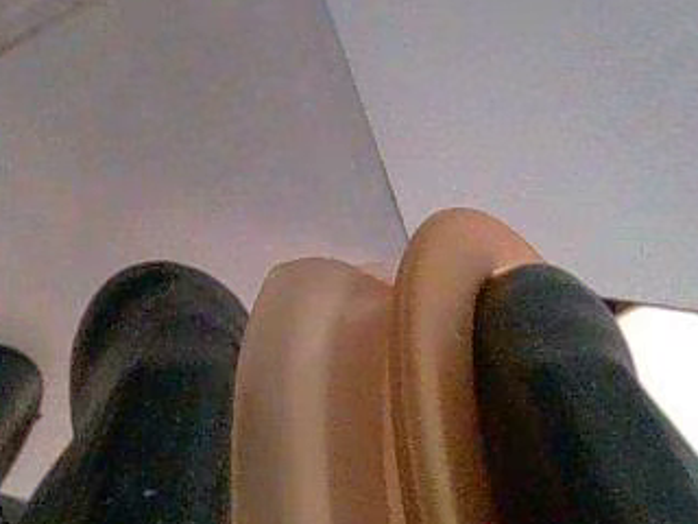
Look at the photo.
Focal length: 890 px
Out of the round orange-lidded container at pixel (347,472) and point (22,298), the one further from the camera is point (22,298).
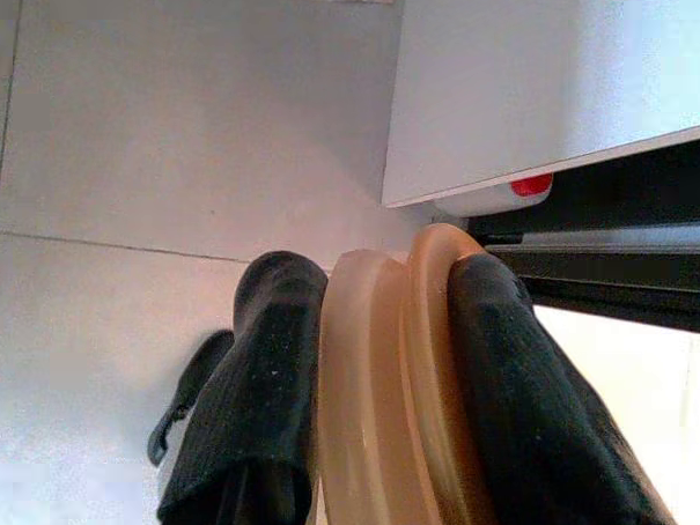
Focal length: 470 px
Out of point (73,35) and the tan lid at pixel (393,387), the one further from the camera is point (73,35).
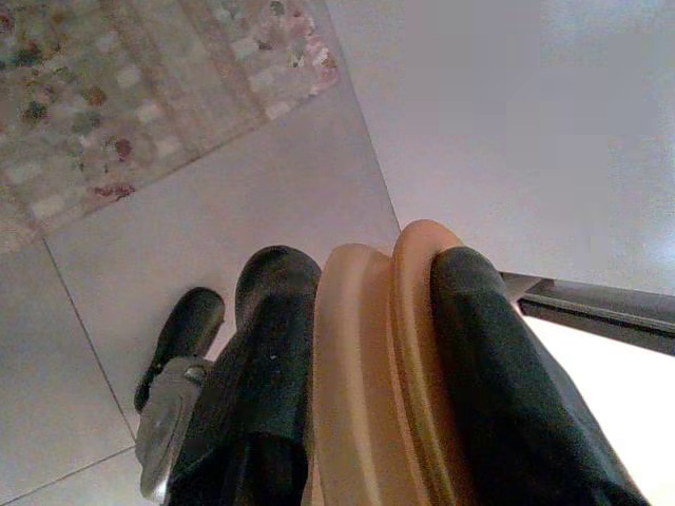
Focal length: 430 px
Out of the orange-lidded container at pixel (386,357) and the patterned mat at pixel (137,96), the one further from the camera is the patterned mat.
